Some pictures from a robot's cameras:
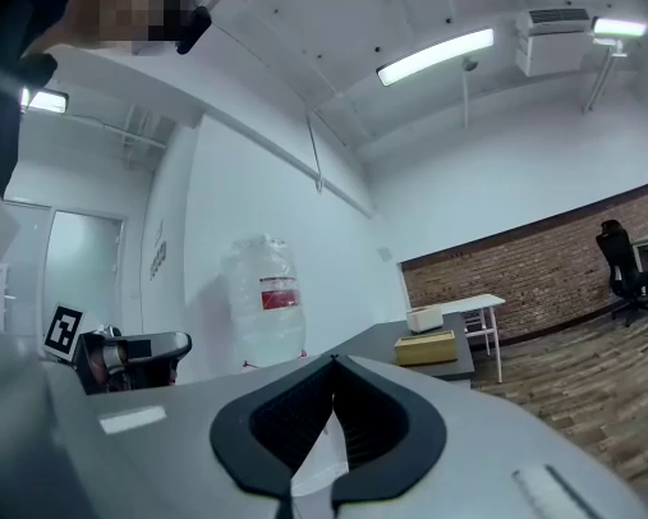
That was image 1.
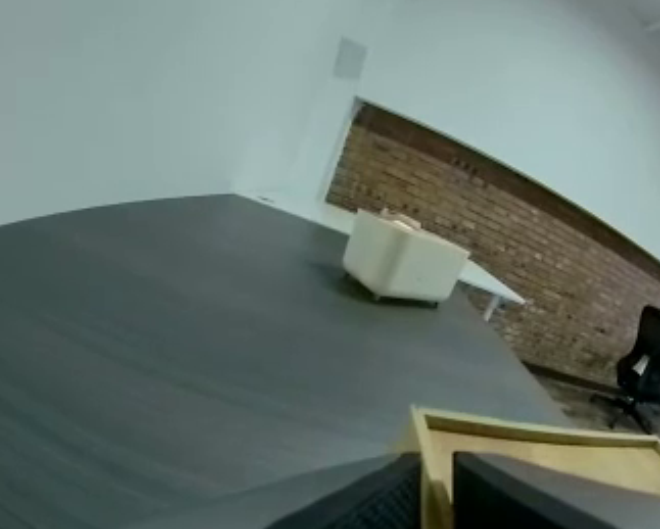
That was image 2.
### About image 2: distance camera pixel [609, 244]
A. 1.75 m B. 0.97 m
A

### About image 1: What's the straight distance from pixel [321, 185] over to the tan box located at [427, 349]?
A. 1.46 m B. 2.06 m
A

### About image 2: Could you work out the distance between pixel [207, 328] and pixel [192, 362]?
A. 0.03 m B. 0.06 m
B

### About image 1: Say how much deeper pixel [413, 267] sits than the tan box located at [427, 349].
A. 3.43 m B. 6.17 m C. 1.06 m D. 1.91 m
D

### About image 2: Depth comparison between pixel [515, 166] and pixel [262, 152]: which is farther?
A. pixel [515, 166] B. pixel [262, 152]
A

